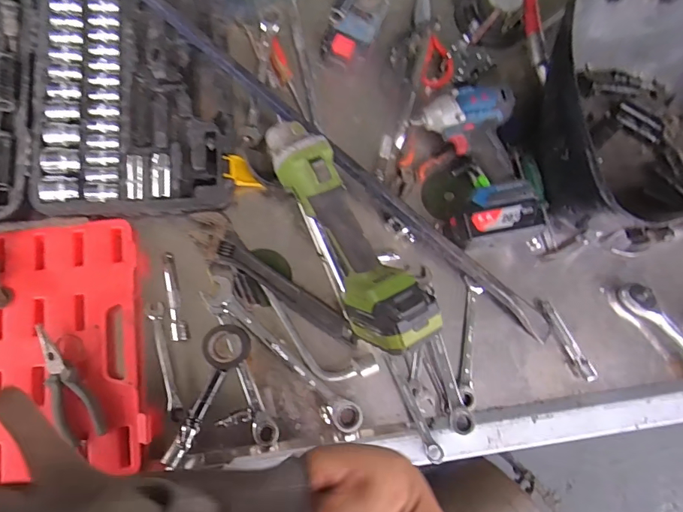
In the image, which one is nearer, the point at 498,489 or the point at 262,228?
the point at 262,228

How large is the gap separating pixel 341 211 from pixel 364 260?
0.067 metres

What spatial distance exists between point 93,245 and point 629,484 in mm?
1181

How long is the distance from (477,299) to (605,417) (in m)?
0.212

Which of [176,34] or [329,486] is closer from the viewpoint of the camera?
[329,486]

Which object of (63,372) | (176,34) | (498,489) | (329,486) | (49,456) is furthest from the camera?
(498,489)

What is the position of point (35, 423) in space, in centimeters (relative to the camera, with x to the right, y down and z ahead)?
(-18.9, 10.4, 25.9)

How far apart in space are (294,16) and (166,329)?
0.485 meters

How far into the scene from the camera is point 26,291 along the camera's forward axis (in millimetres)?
538

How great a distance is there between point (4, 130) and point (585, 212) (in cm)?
77.5

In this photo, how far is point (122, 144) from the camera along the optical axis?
0.573 m

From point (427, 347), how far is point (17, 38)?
2.307 feet

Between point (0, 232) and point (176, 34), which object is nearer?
point (0, 232)

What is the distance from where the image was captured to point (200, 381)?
1.834 ft

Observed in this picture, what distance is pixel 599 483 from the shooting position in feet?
3.502

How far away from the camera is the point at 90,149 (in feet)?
1.842

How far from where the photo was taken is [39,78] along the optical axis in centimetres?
55.9

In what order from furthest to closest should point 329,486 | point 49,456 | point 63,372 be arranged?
point 63,372 > point 329,486 > point 49,456

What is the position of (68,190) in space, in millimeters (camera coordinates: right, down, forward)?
(-354, -85, 548)

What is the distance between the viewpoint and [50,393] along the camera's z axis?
51.3 centimetres

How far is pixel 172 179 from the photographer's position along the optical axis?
580 mm

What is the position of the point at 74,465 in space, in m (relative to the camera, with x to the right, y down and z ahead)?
(-0.166, 0.130, 0.262)

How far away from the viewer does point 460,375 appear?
24.70 inches
